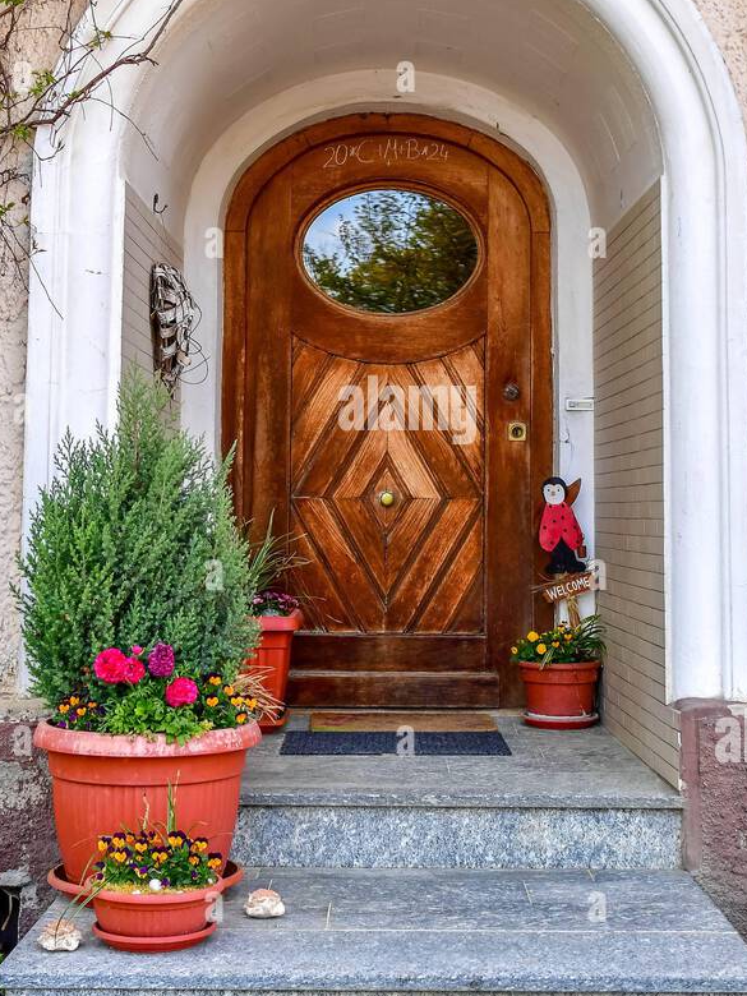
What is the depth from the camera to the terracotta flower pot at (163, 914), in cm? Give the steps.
Opposite edges: (93, 928), (216, 923)
Physical size across the line of sight ≈ 28.2 cm
Apparent size = √((216 - 93)² + (928 - 923)²) = 123 px
Focal length ≈ 1250 px
Depth = focal length · physical size / apparent size = 1250 · 28.2 / 123 = 286.6 cm
